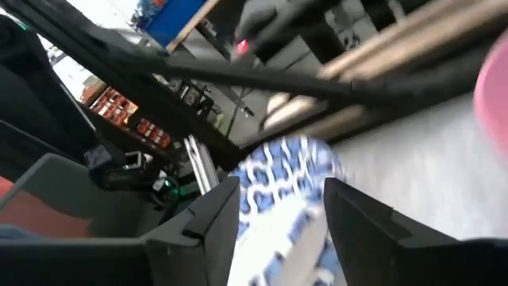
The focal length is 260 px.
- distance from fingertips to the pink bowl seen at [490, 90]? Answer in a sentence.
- From the fingertips, the distance to the pink bowl seen at [490, 90] comes to 0.151 m.
